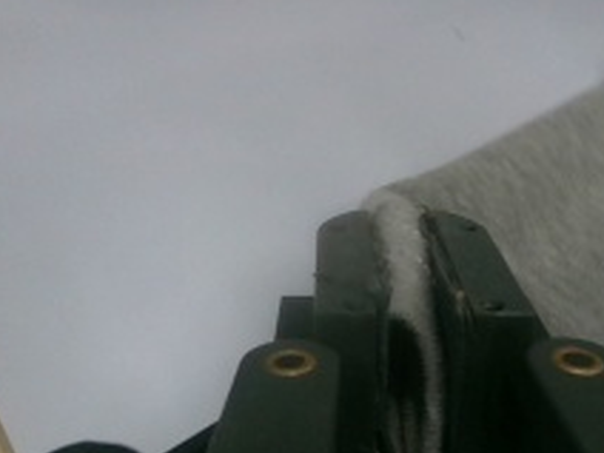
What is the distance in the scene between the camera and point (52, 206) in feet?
0.505

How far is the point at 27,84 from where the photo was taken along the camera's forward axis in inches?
6.70

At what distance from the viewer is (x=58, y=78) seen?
0.171m

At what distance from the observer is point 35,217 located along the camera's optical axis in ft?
0.493

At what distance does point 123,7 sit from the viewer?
0.183 metres

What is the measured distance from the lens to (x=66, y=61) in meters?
0.174

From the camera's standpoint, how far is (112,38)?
0.583 feet

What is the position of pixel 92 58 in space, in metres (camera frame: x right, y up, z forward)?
(-0.058, 0.047, 0.174)

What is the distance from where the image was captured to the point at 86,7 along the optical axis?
18.3 cm

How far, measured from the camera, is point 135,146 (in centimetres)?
16.2
